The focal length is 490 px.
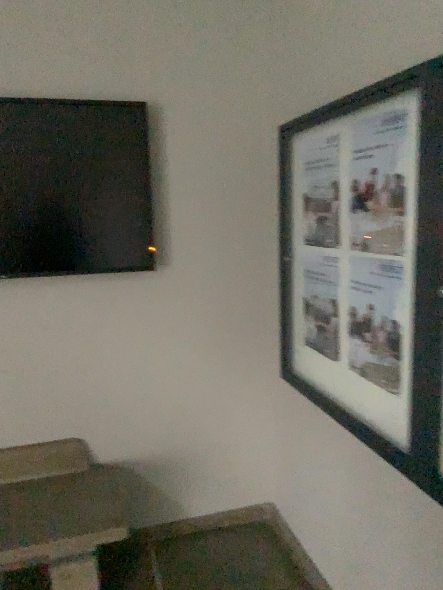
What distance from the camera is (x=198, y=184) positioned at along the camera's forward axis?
91.3 inches

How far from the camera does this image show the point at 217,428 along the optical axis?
2535 millimetres

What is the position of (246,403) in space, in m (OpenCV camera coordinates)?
(0.14, 0.60, 2.56)

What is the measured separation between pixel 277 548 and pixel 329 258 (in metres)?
1.48

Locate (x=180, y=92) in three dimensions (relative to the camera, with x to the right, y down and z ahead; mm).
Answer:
(-184, -893, 2232)

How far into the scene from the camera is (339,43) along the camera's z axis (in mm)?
1714

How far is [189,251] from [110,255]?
0.39 m

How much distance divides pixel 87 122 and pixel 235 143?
685mm

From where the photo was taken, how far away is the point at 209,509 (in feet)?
8.51

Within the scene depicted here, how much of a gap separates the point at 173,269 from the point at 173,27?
1.08 m

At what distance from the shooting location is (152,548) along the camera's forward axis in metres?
2.40

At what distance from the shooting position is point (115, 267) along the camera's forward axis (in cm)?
218

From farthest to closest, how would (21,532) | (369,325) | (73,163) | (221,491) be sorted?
1. (221,491)
2. (73,163)
3. (21,532)
4. (369,325)

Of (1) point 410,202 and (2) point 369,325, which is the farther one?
(2) point 369,325

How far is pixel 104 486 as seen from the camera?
7.01 ft

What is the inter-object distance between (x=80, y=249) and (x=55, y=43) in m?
0.86

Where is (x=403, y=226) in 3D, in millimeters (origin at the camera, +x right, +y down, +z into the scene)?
(529, -181, 1420)

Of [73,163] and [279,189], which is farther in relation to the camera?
[279,189]

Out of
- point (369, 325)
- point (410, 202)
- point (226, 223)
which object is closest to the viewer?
point (410, 202)

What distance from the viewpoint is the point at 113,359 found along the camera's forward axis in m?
2.34

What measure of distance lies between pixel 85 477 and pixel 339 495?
1.12 metres

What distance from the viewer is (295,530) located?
2.38m

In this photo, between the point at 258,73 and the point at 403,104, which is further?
the point at 258,73
